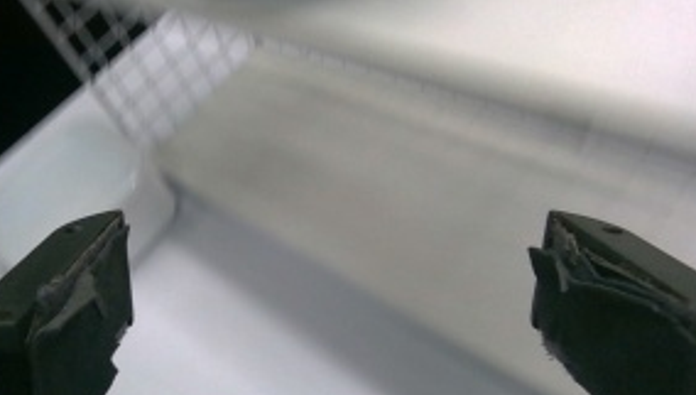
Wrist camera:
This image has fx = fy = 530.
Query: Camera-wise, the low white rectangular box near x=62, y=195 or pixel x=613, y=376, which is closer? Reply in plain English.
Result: Pretty sure it's pixel x=613, y=376.
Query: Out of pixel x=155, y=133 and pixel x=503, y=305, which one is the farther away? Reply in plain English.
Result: Pixel x=155, y=133, I'd say.
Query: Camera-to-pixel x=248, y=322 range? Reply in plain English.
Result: Roughly 33.9 cm.
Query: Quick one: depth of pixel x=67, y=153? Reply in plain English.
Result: Close to 38.7 cm.
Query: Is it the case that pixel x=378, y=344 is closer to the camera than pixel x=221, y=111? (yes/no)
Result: Yes
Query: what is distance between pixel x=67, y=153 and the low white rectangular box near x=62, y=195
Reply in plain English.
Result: About 4.4 cm apart.
